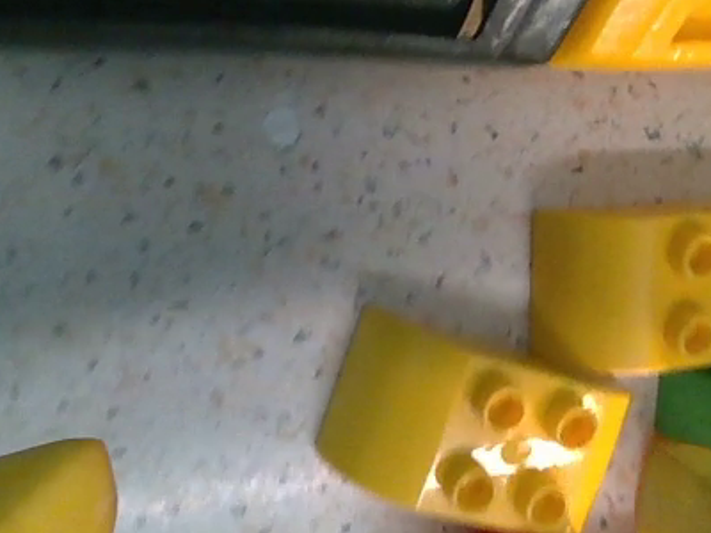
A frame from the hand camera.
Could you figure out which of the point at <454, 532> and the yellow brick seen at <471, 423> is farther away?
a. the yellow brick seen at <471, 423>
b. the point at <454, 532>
b
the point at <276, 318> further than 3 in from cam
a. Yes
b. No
a
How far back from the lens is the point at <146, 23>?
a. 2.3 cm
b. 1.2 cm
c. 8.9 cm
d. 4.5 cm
c
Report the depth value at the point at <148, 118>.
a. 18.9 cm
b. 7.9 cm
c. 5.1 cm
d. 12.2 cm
d
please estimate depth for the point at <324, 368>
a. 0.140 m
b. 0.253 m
a
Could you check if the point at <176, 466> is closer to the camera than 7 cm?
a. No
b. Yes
a
